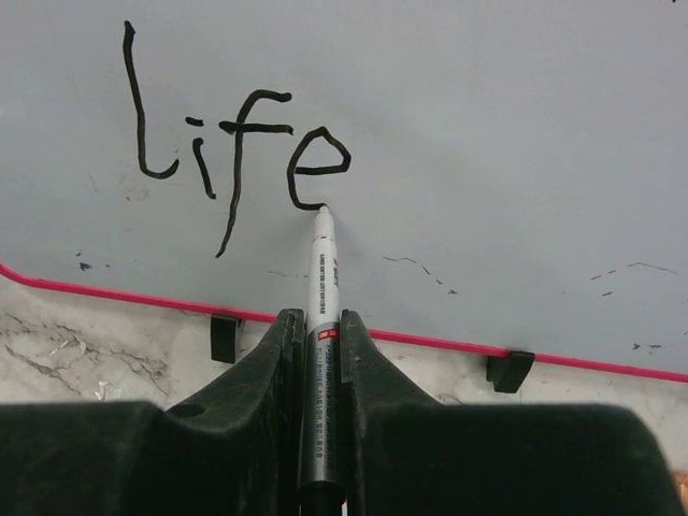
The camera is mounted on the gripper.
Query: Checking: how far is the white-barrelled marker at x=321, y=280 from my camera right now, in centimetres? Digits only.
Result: 15.0
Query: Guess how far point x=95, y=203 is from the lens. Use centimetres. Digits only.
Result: 20.7
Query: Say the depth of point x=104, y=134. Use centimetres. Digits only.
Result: 18.6
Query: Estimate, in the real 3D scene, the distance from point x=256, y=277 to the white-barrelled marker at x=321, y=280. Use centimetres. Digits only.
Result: 8.9
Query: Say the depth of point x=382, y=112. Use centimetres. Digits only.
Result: 17.6
